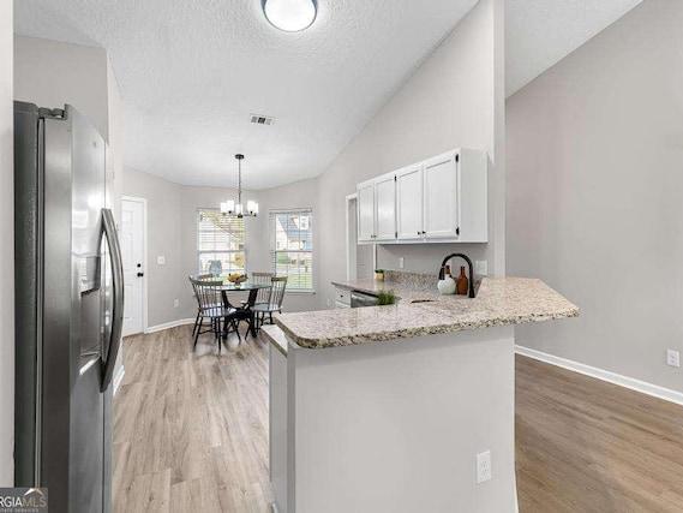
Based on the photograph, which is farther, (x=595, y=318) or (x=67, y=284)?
(x=595, y=318)

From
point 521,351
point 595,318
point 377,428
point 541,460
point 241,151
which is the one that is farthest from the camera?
point 241,151

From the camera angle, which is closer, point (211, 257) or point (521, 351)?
point (521, 351)

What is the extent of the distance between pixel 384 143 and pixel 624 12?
8.28 feet

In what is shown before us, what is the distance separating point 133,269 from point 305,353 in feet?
17.4

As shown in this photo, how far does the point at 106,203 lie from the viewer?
146 cm

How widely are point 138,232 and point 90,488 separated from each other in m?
5.00

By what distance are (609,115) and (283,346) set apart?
149 inches

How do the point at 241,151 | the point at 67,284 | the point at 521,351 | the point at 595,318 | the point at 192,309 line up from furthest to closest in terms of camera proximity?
1. the point at 192,309
2. the point at 241,151
3. the point at 521,351
4. the point at 595,318
5. the point at 67,284

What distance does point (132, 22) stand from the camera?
104 inches

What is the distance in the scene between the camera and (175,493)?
190cm

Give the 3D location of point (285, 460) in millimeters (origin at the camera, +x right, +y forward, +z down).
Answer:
(-227, 1448, 832)

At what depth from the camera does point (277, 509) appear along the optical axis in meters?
1.64

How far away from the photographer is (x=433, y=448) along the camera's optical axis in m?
1.34

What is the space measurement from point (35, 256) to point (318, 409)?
94 cm

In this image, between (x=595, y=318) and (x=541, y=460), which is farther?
(x=595, y=318)

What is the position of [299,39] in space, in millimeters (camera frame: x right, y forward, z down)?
(-343, 2951, -1806)

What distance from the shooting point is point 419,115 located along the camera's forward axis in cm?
364

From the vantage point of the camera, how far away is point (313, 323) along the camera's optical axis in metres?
1.21

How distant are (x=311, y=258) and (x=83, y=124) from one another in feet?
18.4

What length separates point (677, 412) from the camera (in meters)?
2.64

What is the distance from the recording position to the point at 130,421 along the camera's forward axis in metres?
2.73

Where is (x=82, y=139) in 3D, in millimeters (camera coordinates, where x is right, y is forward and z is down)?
(-828, 1166, -373)
